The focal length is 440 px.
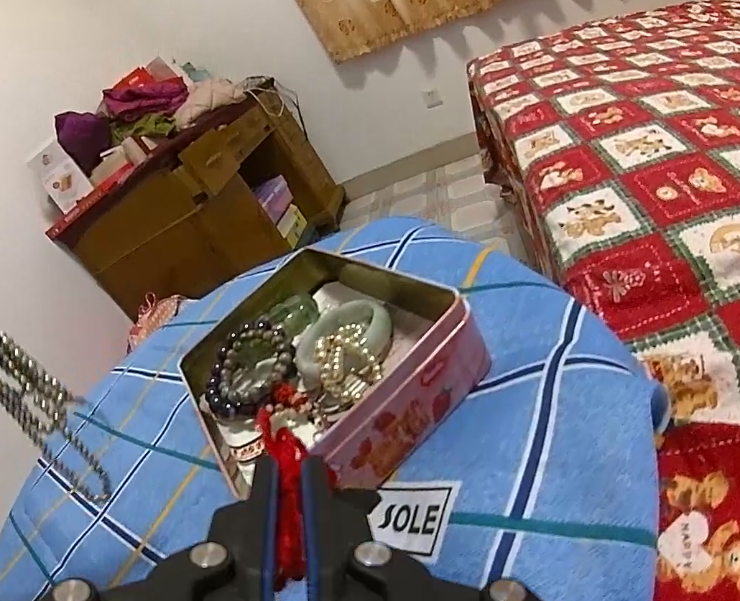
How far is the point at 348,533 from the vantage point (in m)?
0.08

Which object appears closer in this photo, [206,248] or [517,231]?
[206,248]

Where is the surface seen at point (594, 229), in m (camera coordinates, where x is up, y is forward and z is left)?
(0.059, 0.309, -0.176)

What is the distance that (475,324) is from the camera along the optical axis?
0.717ft

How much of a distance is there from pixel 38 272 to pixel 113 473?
1247 mm

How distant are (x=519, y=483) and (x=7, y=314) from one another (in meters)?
1.46

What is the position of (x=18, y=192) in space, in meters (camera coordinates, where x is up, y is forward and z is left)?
(0.431, 1.144, 1.186)

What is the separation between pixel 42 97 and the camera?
1293 mm

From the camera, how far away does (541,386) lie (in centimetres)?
18.6

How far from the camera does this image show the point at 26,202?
3.855 feet

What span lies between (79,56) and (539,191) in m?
2.12

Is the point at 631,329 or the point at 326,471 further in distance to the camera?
the point at 631,329

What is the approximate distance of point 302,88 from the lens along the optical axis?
80.21 inches

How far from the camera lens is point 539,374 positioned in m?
0.19

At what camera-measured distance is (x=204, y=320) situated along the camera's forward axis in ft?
1.53

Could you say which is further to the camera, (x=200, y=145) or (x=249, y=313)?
(x=200, y=145)

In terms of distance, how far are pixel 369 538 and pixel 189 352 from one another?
0.959ft

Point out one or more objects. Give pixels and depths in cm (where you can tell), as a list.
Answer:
- bead chain (44,413)
- red tassel (289,442)
- blue cloth (547,442): 16.3 cm
- tin (411,399): 20.5 cm
